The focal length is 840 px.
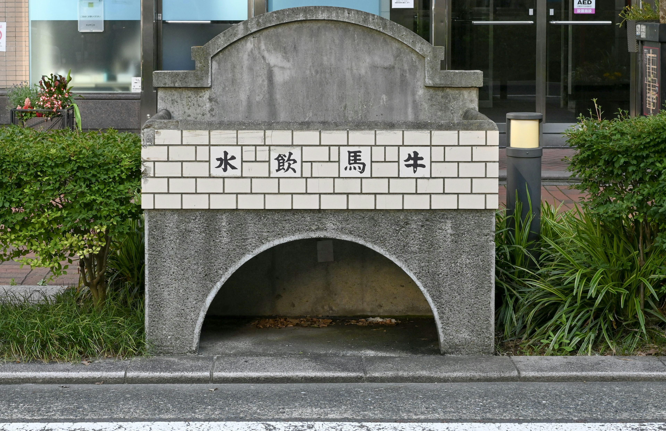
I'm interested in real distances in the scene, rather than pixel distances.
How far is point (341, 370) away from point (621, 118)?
8431 mm

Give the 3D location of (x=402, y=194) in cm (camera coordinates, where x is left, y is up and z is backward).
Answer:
(-41, 12, -499)

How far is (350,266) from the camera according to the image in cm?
607

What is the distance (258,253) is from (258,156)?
64 cm

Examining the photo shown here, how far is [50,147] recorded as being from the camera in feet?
16.9

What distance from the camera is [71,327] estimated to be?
5.09 metres

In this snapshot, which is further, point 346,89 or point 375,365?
point 346,89

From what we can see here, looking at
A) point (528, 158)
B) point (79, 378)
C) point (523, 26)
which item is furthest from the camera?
point (523, 26)

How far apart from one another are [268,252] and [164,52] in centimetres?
732

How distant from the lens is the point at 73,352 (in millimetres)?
4973

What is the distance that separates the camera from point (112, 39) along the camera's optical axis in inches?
496

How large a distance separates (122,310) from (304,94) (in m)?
1.96

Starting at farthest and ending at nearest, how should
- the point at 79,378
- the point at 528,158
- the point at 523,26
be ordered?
the point at 523,26 → the point at 528,158 → the point at 79,378

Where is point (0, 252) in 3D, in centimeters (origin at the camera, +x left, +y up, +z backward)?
(300, -33, -760)

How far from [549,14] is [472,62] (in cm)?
137

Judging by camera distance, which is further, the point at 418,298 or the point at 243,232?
the point at 418,298

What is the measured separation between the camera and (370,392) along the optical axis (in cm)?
467

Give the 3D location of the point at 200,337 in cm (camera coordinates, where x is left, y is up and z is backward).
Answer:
(87, -80, -552)

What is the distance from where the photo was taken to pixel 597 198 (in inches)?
211

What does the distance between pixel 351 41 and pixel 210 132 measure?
4.80 feet

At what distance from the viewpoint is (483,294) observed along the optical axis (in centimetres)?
508

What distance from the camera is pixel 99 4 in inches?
495
